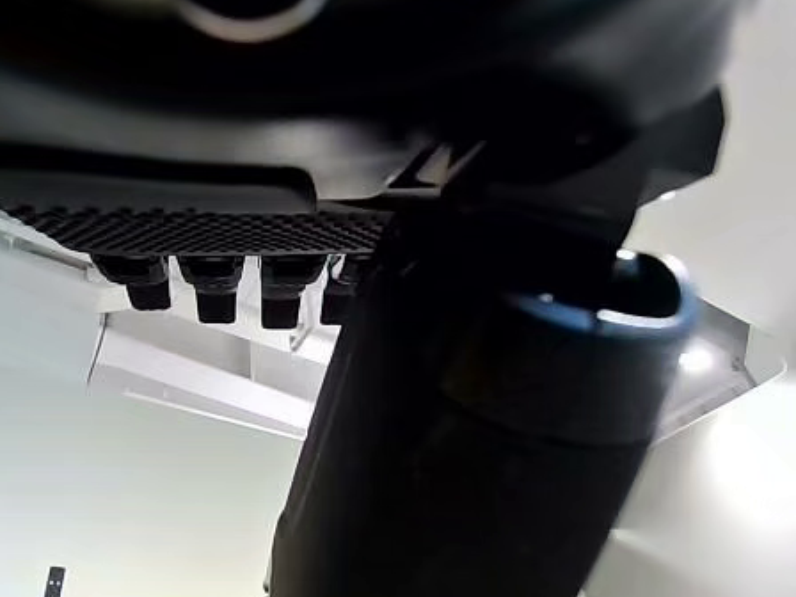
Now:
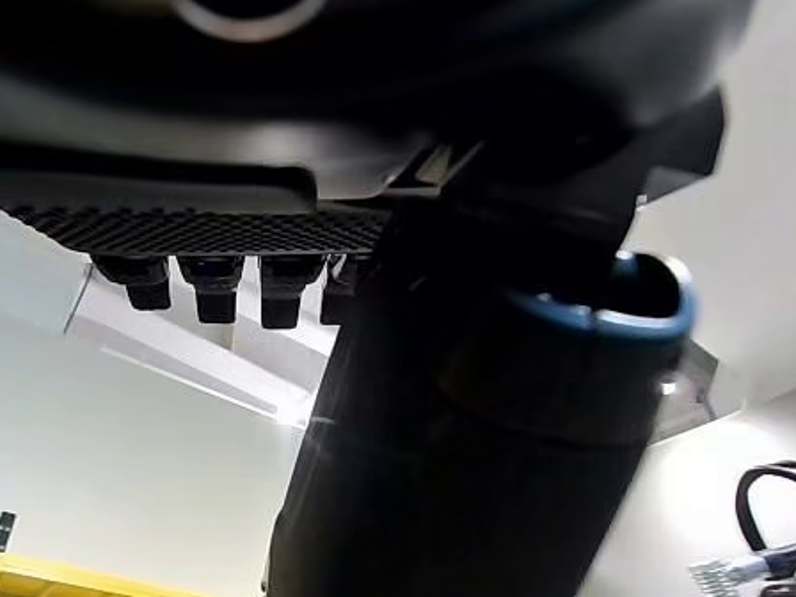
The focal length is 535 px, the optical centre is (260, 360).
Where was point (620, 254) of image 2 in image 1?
on the gripper
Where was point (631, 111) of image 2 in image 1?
on the gripper
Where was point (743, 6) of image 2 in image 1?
on the gripper
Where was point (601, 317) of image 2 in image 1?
on the gripper
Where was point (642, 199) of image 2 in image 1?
on the gripper
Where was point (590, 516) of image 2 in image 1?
on the gripper
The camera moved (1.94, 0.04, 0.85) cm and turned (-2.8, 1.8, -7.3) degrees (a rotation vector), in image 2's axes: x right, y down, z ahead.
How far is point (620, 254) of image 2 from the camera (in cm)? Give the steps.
In image 1: it moves with the camera, so can't triangulate
Depth by eye: about 5.5 cm
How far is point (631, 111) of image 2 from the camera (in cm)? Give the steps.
In image 1: it moves with the camera, so can't triangulate
Depth by eye: about 5.0 cm
